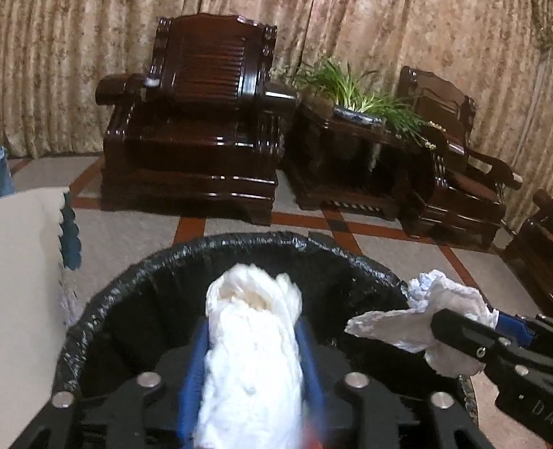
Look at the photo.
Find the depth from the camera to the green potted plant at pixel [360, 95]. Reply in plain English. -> The green potted plant at pixel [360, 95] lies at roughly 142.3 cm from the camera.
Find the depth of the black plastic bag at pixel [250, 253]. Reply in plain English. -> The black plastic bag at pixel [250, 253] lies at roughly 28.5 cm from the camera.
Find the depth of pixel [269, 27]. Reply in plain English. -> Pixel [269, 27] lies at roughly 143.4 cm from the camera.
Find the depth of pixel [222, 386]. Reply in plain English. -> Pixel [222, 386] lies at roughly 7.4 cm from the camera.
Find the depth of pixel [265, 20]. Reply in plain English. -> Pixel [265, 20] lies at roughly 152.7 cm from the camera.
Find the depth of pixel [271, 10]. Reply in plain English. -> Pixel [271, 10] lies at roughly 149.7 cm from the camera.
